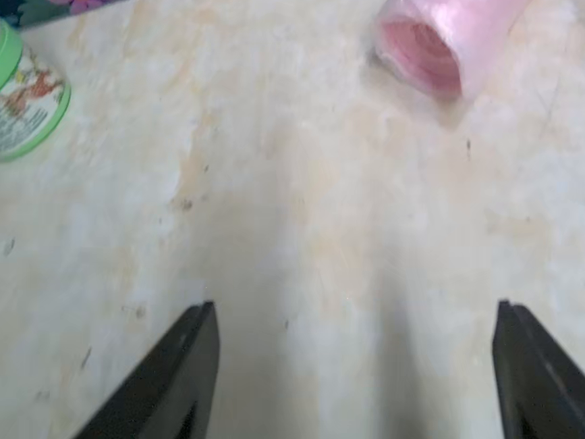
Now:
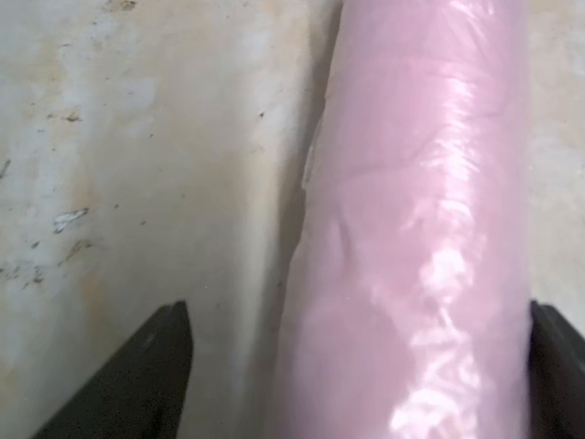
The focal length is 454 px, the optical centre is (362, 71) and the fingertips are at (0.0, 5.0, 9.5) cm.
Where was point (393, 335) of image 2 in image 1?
out of view
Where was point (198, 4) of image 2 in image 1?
[241, 208]
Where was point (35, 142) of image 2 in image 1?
[110, 332]
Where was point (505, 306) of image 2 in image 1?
out of view
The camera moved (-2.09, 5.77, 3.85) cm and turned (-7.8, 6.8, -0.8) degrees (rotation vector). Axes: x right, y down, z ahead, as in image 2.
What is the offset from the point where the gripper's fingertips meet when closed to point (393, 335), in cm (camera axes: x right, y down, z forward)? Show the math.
Match in image 1: out of view, so can't triangulate
Depth by eye ~ 7.3 cm
Right of the camera ~ 0.5 cm
Down from the camera ~ 4.0 cm
Offset = (right, down, depth) - fingertips = (0.5, 4.0, 7.3) - (0.0, 5.0, 9.5) = (0.5, -1.0, -2.2) cm
Is that point where the fingertips would close? no
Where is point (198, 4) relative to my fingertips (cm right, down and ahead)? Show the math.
Match in image 1: (241, 208)
Lens distortion: small, but non-square pixels can throw off triangulation
Depth by eye ~ 18.3 cm
Right of the camera ~ -6.6 cm
Down from the camera ~ -2.5 cm
Offset = (right, down, depth) - fingertips = (-6.6, -2.5, 18.3) - (0.0, 5.0, 9.5) = (-6.6, -7.5, 8.8) cm
Is that point where the fingertips would close? no
